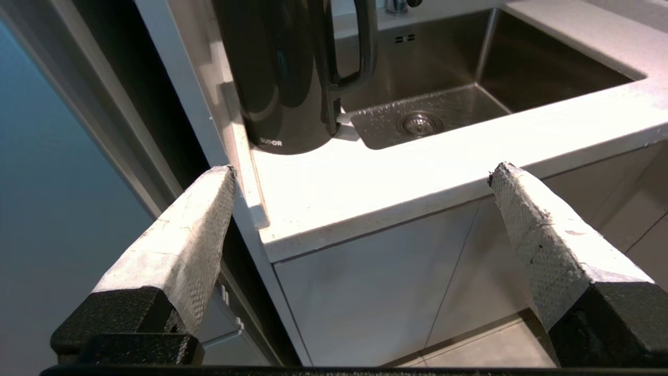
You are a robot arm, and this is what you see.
Query: What distance is the point at (31, 211) from the camera at (cm)?
Result: 18.5 cm
Query: In this picture, how far from the camera is the point at (437, 48) (cm)?
Result: 83.1 cm
Query: Which sits in front relative to the camera, the point at (12, 173) or the point at (635, 178)?
Result: The point at (12, 173)
Query: What's the camera's distance to the point at (467, 294) (cm)?
Result: 76.3 cm
Query: Measure the straight-line distance from the point at (620, 293) to the point at (467, 294). Give it in cm.
Result: 76.0 cm
Query: What is the depth value of the point at (10, 261) (cm)?
Result: 20.4 cm
Query: Need depth of the point at (620, 293) from the camera. Give it in cm.
Result: 7.3 cm
